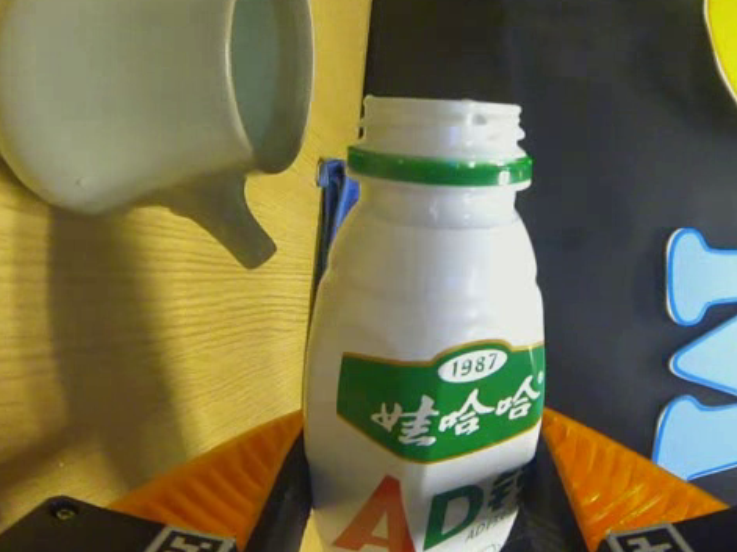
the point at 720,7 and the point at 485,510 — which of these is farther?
the point at 720,7

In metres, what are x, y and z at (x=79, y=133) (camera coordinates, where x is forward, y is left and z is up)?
(0.069, 0.048, 0.024)

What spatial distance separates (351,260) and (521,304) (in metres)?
0.04

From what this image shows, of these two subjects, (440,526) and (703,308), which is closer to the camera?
(440,526)

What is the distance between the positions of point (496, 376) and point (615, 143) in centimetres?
46.0

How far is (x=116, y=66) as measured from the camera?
0.208 ft

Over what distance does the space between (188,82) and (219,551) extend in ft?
0.29

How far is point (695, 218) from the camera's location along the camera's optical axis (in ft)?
1.43

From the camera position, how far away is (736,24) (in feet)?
1.32

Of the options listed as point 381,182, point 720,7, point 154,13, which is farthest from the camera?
point 720,7

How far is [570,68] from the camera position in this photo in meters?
0.46

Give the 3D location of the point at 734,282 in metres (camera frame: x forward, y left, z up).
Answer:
(0.427, -0.382, -0.024)

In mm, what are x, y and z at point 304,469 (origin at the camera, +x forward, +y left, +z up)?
(123, 18, -58)

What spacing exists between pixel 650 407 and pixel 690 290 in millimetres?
147

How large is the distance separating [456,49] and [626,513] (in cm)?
51.8

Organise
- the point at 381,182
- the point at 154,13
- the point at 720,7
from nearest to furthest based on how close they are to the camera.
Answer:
the point at 154,13 < the point at 381,182 < the point at 720,7

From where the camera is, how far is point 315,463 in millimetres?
119

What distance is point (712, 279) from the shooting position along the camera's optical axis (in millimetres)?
432

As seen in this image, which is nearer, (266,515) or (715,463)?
(266,515)

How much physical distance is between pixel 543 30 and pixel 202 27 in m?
0.52

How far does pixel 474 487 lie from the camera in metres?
0.10

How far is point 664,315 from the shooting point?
0.45 meters

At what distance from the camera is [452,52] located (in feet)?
1.58
